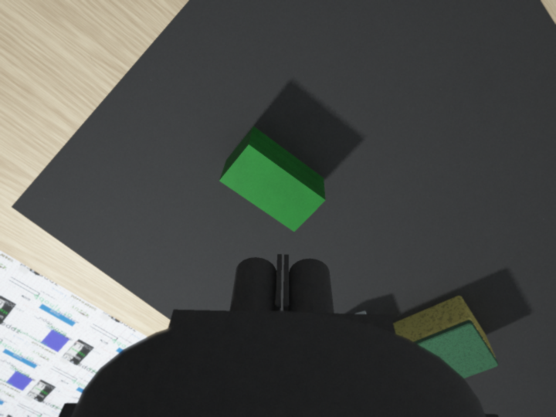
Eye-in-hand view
the block at pixel column 273, row 180 vs the sponge at pixel column 450, row 336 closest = The block
depth to the spot at pixel column 167, row 163 = 38.9 centimeters
the spot at pixel column 100, row 97 z distance from camera = 36.2 centimeters
nearer to lens (the spot at pixel column 476, row 306 / the spot at pixel column 47, row 116) = The spot at pixel column 47, row 116
the spot at pixel column 137, row 289 distance from viewpoint = 46.3 centimeters
depth at the spot at pixel column 126, row 19 = 33.1 centimeters
depth to the spot at pixel column 35, row 200 = 41.4 centimeters
